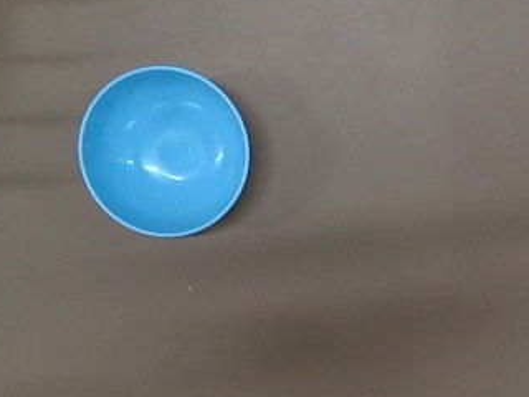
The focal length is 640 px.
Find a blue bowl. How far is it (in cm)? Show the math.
Position in the image: (161, 134)
Endpoints: (164, 66), (164, 235)
Size in the image = 235 − 66 = 169 px
Actual size ≈ 13.7 cm
Depth = focal length × actual size ÷ size in the image = 640 × 13.7 ÷ 169 = 51.9 cm
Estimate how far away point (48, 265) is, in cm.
56.7
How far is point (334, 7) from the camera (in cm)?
53.6
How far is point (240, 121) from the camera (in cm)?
50.8
